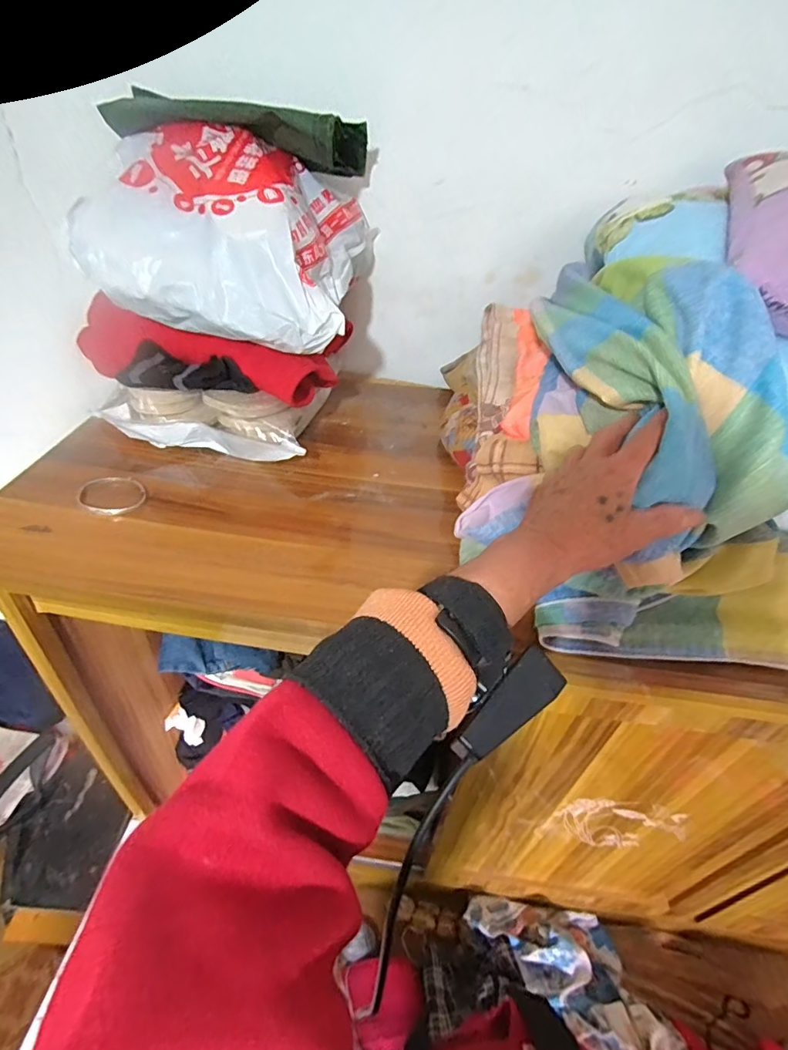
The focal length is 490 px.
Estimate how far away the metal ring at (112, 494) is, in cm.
54.8
